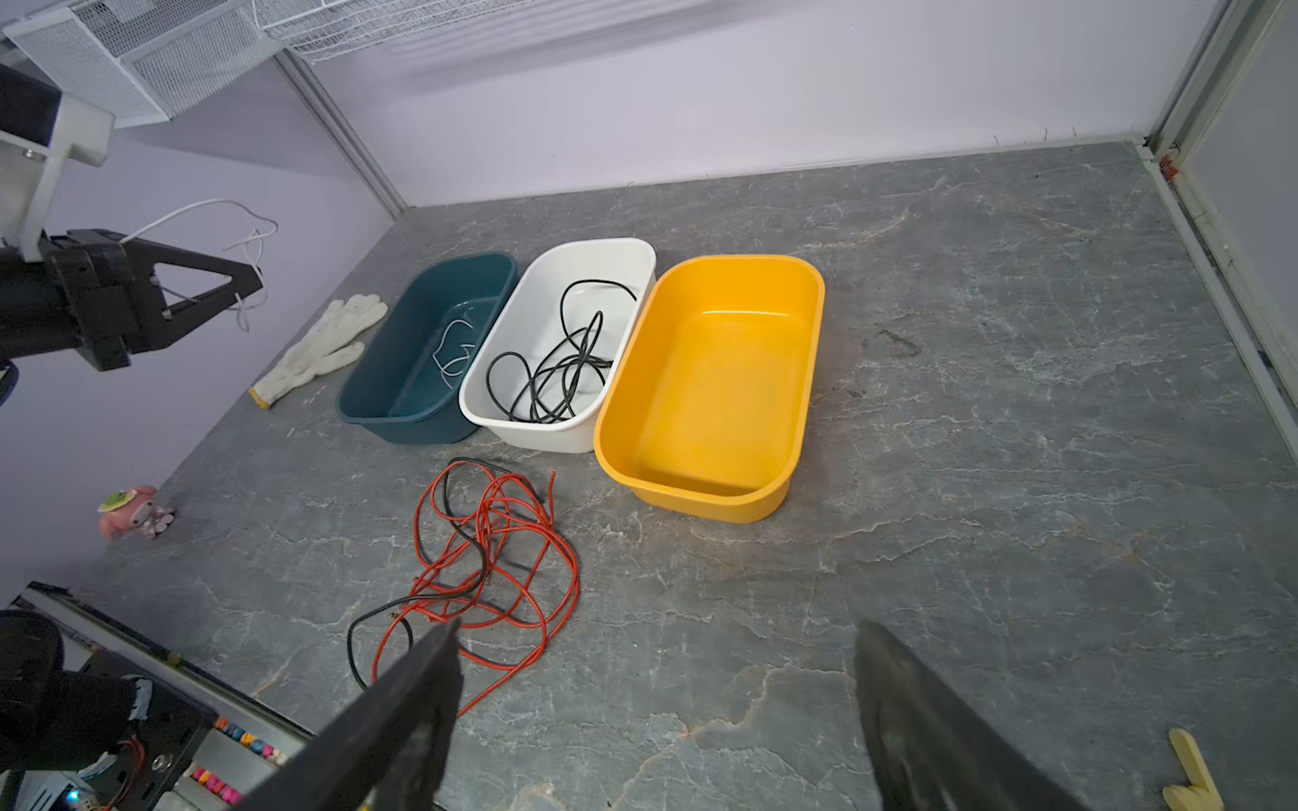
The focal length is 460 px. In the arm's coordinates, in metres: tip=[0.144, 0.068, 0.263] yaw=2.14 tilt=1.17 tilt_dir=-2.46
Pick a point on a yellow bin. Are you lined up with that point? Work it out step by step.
Yellow bin: pixel (700, 426)
Spot straight below the gripper: (760, 741)
Gap right in the picture ≈ -0.019 m
Gap up in the picture ≈ 0.224 m
Picture right, in the arm's axes = (cos(yaw), sin(yaw)) = (cos(2.14), sin(2.14)) = (-0.539, 0.842)
Picture up, in the arm's axes = (-sin(yaw), cos(yaw)) = (-0.842, -0.539)
Move = gap right * picture right + gap up * picture up = -0.019 * (-0.539, 0.842) + 0.224 * (-0.842, -0.539) = (-0.178, -0.137) m
Target = tip + move = (0.144, 0.068) + (-0.178, -0.137) = (-0.034, -0.069) m
Distance to move = sqrt((-0.178)^2 + (-0.137)^2) = 0.225 m
Lined up (within 0.02 m)? 0.225 >= 0.02, so no
